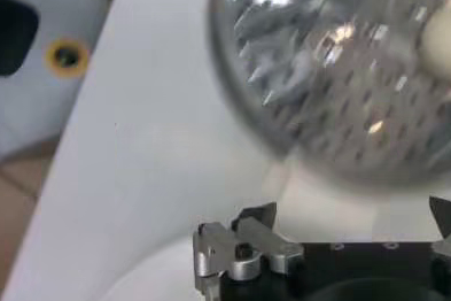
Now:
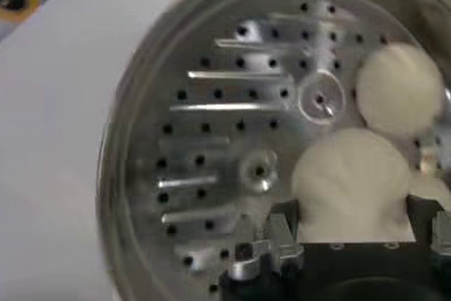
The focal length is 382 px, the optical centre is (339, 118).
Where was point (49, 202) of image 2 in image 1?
[178, 161]
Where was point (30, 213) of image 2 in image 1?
[169, 173]
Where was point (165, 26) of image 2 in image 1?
out of view
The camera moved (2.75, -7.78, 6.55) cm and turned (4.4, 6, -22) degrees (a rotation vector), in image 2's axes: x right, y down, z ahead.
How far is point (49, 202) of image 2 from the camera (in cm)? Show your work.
Match in image 1: (178, 161)
Lens distortion: small
Without the rotation = (178, 161) rotated by (-4.4, -6, 22) degrees = (118, 118)
Parallax in y = 118 - 202 = -84 px
Pixels from centre = 118 - 118 = 0 px
Depth = (focal length * move down - pixels from centre * move ahead) / parallax = (382 * (-7.78) - 0 * 6.55) / (-84) = (-2971.96 - 0) / (-84) = -2971.96 / (-84) = 35.4 cm
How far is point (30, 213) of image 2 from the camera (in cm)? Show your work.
Match in image 1: (169, 173)
Lens distortion: small
Without the rotation = (169, 173) rotated by (-4.4, -6, 22) degrees = (103, 126)
Parallax in y = 126 - 213 = -87 px
Pixels from centre = 126 - 118 = 8 px
Depth = (focal length * move down - pixels from centre * move ahead) / parallax = (382 * (-7.78) - 8 * 6.55) / (-87) = (-2971.96 - 52.4) / (-87) = -3024.36 / (-87) = 34.8 cm
